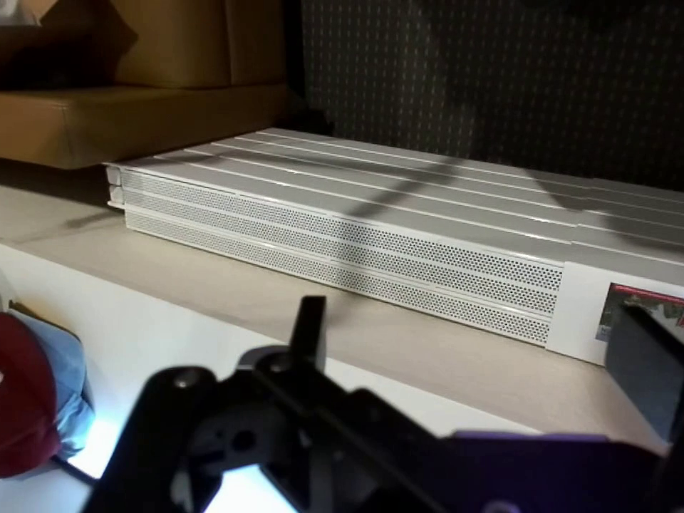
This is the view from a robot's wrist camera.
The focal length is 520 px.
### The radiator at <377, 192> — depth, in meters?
I'd say 0.801 m.

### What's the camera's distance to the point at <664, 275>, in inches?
Maybe 22.0 in.

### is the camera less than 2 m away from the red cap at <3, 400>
yes

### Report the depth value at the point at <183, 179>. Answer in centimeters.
Depth: 82.2 cm.

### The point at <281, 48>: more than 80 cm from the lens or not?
yes

